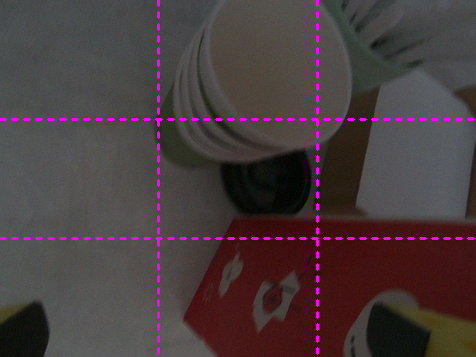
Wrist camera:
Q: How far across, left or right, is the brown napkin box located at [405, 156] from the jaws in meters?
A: Roughly 0.225 meters right.
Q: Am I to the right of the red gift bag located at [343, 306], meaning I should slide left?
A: No
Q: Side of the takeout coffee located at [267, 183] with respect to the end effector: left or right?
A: Right, no doubt.
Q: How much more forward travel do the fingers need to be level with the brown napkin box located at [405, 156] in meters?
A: 0.279 meters or so.
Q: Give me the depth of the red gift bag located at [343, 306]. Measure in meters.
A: Looks like 0.159 meters.
